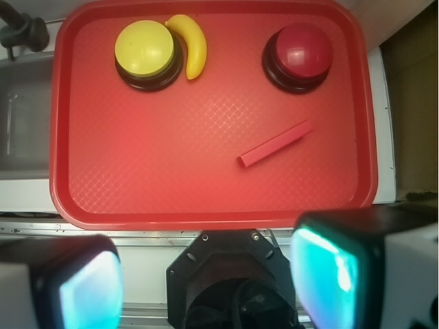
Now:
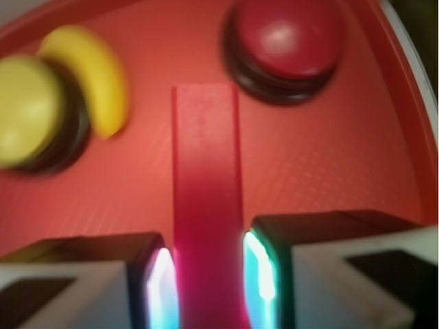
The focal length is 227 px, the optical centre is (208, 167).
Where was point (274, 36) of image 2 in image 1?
[294, 54]
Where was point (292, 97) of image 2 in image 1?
[296, 90]
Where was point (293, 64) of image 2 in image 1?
[300, 70]
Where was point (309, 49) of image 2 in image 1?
[311, 65]
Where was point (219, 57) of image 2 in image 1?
[262, 57]
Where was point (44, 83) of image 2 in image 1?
[168, 40]
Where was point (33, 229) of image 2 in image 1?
[124, 120]
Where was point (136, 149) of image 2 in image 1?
[200, 93]
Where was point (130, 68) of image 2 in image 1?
[210, 48]
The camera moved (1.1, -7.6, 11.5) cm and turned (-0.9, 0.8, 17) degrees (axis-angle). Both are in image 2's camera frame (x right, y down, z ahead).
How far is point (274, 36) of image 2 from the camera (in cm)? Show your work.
Match in image 1: (294, 54)
Lens distortion: too large to triangulate
Estimated depth ≈ 13.4 cm
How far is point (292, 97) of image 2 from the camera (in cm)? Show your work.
Match in image 1: (296, 90)
Lens distortion: small
With the camera's turn undone = (296, 90) rotated by (0.9, -0.8, -17) degrees = (266, 64)
Disparity in y = 64 − 97 = -33 px
Pixels from centre = 64 − 167 = -103 px
Depth = (focal length × move down − pixels from centre × move ahead) / disparity = (227 × (-7.6) − (-103) × 11.5) / (-33) = (-1725.2 − (-1184.5)) / (-33) = -540.7 / (-33) = 16.4 cm
